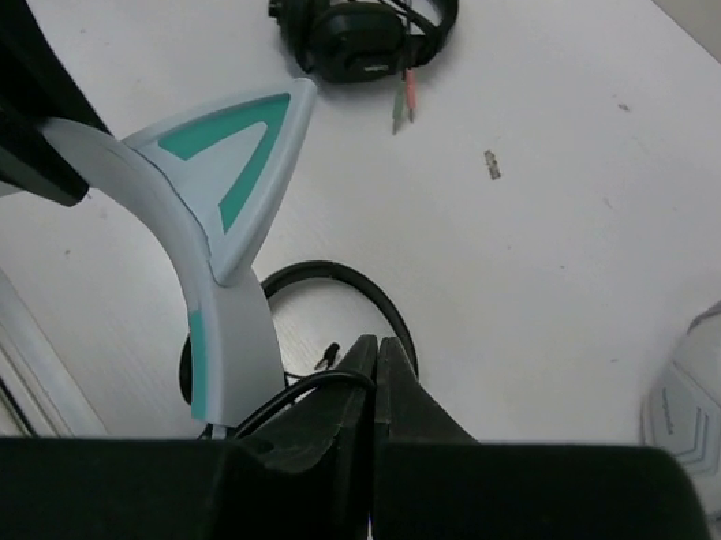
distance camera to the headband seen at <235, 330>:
12 cm
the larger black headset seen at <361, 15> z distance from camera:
45 cm
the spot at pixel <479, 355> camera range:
43 cm
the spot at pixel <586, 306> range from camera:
45 cm
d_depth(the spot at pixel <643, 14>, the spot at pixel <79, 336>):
17 cm
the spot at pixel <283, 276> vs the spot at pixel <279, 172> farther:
the spot at pixel <283, 276>
